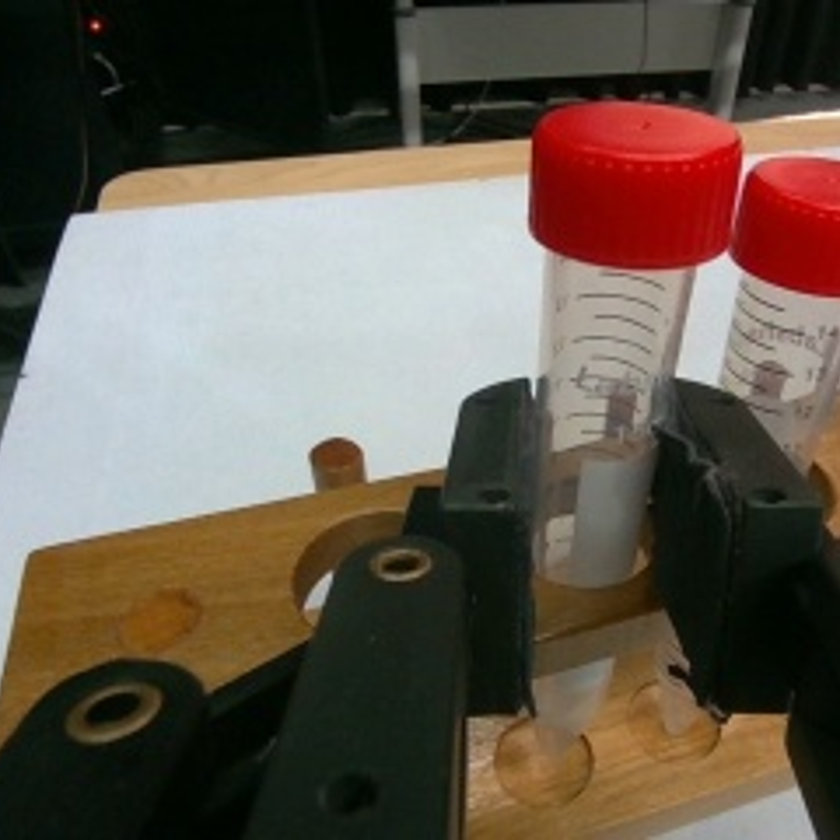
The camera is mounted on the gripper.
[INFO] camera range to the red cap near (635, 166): 6.6 cm.
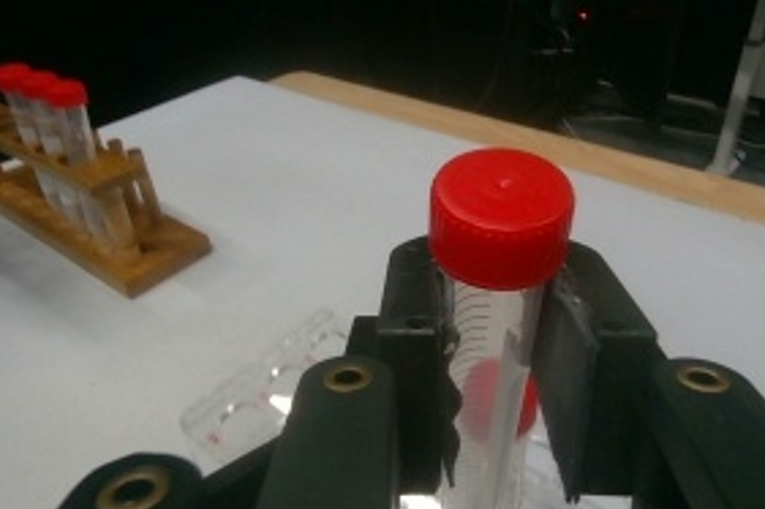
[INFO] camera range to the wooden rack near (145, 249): 41.0 cm.
